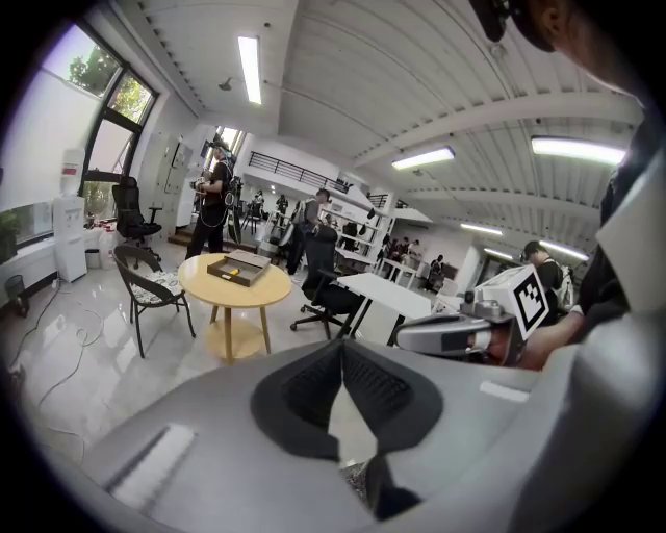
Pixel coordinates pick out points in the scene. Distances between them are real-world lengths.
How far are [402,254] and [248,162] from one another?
839.8 cm

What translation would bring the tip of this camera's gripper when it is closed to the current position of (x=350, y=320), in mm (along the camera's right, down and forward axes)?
(120, 428, 1204)

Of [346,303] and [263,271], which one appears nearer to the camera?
[263,271]

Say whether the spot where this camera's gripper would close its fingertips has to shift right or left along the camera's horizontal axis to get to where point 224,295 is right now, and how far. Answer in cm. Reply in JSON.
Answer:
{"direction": "left", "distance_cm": 45.9}

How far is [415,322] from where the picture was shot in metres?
0.182

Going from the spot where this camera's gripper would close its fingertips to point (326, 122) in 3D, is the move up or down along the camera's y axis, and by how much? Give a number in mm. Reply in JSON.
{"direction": "up", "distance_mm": 2634}

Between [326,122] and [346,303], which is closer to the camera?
[346,303]

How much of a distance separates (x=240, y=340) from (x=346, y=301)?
3.166 feet

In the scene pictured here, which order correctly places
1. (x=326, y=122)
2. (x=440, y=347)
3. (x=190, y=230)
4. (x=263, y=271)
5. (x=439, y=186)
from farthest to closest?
(x=439, y=186)
(x=190, y=230)
(x=326, y=122)
(x=263, y=271)
(x=440, y=347)

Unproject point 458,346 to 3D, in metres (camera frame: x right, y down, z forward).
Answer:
(0.133, 0.089, 0.133)

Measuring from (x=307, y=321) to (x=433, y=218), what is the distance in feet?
17.951

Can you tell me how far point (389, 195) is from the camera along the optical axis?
415.3 cm

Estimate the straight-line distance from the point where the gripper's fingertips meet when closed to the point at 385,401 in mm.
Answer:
52

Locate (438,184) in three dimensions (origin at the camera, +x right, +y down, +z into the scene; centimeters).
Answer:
(240.9, -187.1, 305.5)

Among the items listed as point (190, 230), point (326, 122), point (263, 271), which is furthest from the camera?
point (190, 230)

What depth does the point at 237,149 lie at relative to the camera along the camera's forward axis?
5.316 m

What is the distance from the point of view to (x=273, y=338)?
50.52 inches

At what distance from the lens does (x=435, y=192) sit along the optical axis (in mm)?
3400

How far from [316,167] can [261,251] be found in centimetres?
685.8

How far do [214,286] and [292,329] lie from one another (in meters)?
1.082

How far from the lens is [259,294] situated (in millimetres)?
664

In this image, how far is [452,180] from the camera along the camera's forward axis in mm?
2603

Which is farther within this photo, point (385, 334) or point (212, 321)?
point (385, 334)

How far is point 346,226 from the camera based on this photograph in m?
4.810

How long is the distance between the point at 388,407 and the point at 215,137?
20.522ft

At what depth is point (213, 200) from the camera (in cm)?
149.4

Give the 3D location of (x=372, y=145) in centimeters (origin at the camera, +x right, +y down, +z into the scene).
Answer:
(71.6, -234.6, 260.5)
